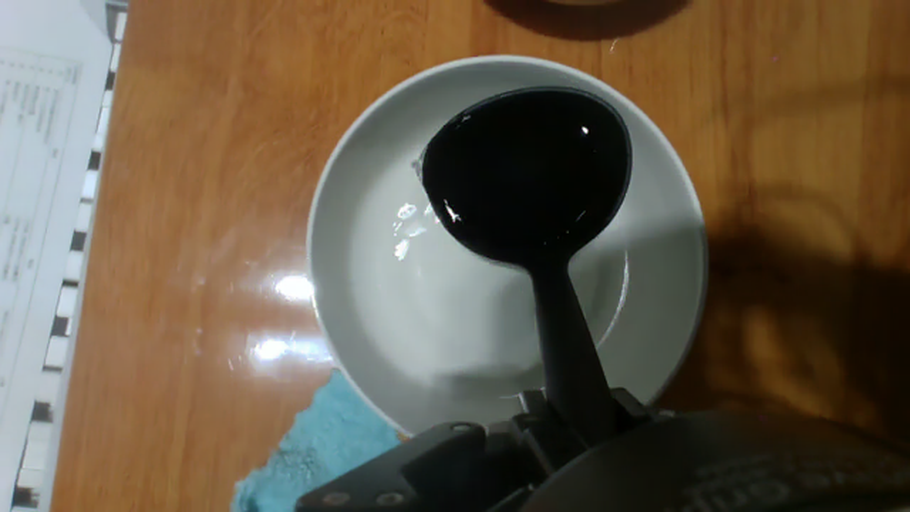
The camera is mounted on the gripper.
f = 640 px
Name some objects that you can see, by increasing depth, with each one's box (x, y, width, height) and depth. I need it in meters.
1. white bowl: [307, 55, 400, 377], 0.347 m
2. turquoise cloth: [232, 371, 168, 141], 0.351 m
3. white printed paper: [0, 0, 112, 511], 0.354 m

